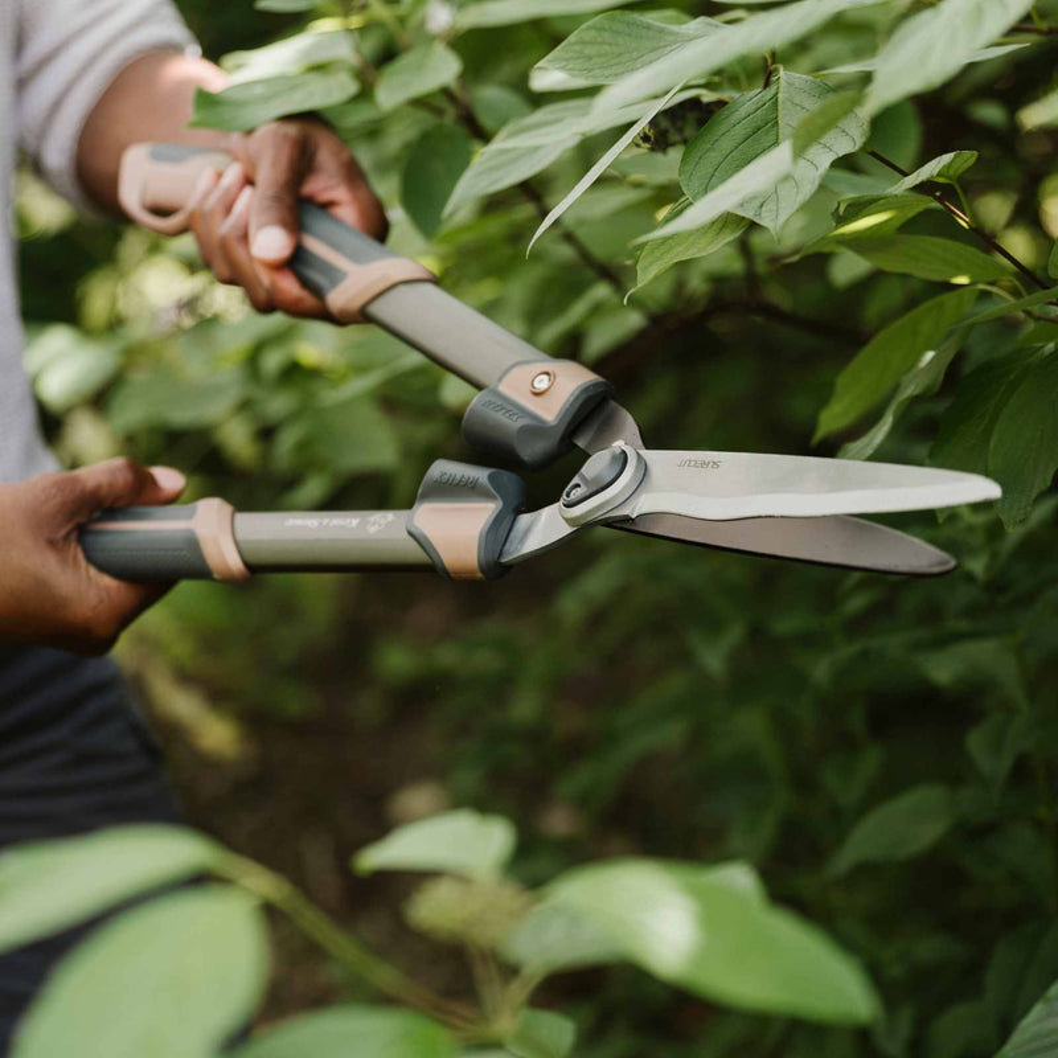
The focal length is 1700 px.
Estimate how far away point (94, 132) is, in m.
1.36
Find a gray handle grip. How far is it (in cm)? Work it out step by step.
Location: (165, 542)
Edges: (81, 541), (237, 548)
Span in the image = sqrt((237 - 81)^2 + (548 - 541)^2) = 156 px
Physical span: about 10.5 cm
Distance from the camera = focal length * physical span / span in the image = 1700 * 10.5 / 156 = 114.4 cm
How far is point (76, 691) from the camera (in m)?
1.37
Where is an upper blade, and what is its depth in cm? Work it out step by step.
Location: (792, 488)
Edges: (610, 512), (999, 488)
Span in the image = sqrt((999 - 610)^2 + (512 - 488)^2) = 390 px
Physical span: about 19.9 cm
Distance from the camera = focal length * physical span / span in the image = 1700 * 19.9 / 390 = 86.7 cm
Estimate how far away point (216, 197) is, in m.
1.21
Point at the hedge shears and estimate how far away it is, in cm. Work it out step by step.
Location: (517, 435)
Edges: (127, 210), (954, 561)
Span in the image = sqrt((954 - 127)^2 + (561 - 210)^2) = 898 px
Physical span: about 54.6 cm
Distance from the camera = focal length * physical span / span in the image = 1700 * 54.6 / 898 = 103.4 cm
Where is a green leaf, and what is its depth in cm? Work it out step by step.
Location: (714, 936)
Edges: (558, 878), (876, 1000)
Span in the image = sqrt((876 - 558)^2 + (1000 - 878)^2) = 341 px
Physical span: about 11.7 cm
Distance from the camera = focal length * physical span / span in the image = 1700 * 11.7 / 341 = 58.3 cm
